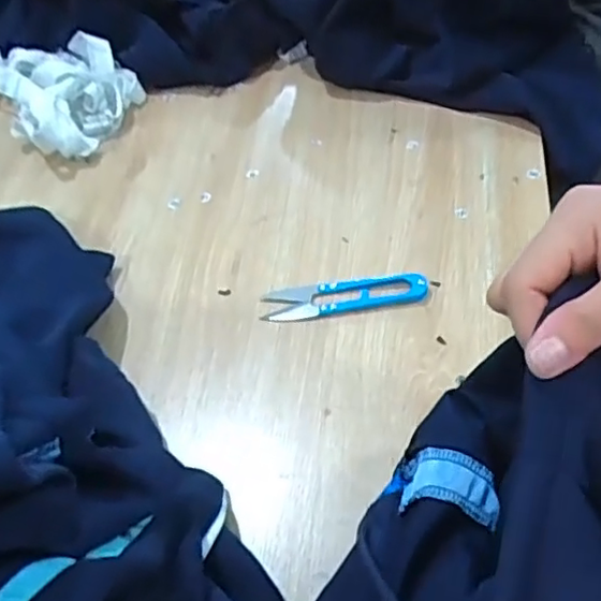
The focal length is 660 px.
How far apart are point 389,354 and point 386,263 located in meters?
0.081

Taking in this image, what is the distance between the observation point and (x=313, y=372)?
0.453 meters

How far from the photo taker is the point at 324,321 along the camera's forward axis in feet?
1.553

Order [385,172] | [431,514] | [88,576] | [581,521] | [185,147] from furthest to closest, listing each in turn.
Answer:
[185,147], [385,172], [431,514], [88,576], [581,521]

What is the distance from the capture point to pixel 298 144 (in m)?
0.598

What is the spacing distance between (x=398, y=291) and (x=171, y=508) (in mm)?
217

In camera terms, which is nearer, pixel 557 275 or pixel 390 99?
pixel 557 275

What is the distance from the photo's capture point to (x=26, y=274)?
51.8 centimetres

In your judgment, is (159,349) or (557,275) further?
(159,349)

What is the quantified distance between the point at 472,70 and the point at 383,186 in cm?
14.9

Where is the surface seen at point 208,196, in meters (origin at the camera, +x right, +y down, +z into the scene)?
(-0.072, -0.085, 0.576)

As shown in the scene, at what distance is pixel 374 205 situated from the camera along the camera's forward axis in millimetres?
539

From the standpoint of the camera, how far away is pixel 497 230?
50.2 cm

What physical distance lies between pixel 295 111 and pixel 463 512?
42.9 centimetres

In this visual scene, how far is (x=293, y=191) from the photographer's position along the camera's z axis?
562 mm

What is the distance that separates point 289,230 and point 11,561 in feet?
1.107

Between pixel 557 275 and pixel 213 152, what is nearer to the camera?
pixel 557 275

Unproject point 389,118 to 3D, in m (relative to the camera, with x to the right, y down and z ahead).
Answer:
(0.083, -0.165, 0.605)

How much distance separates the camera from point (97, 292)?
1.612 ft

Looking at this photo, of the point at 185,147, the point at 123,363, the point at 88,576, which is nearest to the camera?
the point at 88,576

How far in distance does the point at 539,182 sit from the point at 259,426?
0.298 metres

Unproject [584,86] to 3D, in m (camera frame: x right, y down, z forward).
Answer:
(0.255, -0.192, 0.571)

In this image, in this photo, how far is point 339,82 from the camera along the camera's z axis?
632mm
